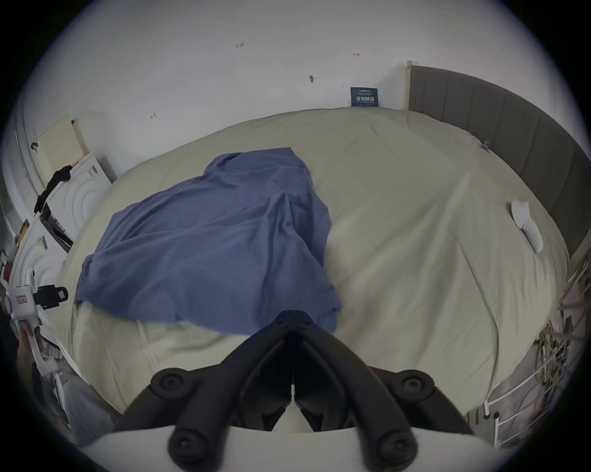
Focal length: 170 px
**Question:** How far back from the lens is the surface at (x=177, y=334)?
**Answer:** 161 millimetres

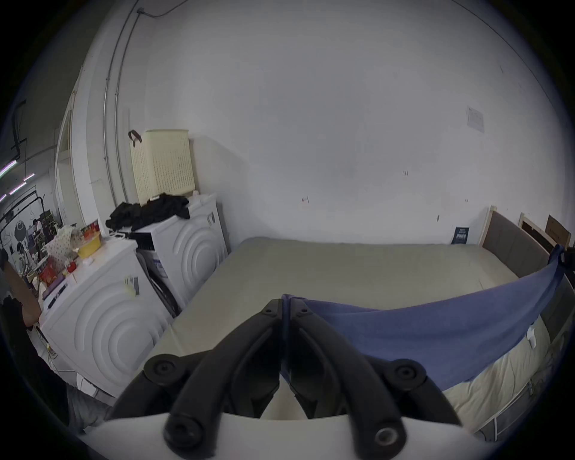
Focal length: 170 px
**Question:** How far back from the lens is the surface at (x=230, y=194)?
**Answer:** 1178 millimetres

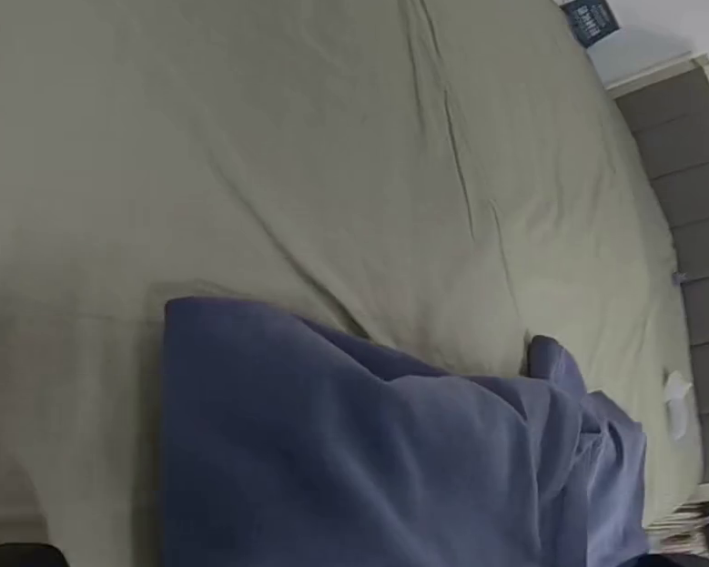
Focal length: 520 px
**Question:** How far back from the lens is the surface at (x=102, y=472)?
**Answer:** 134 millimetres

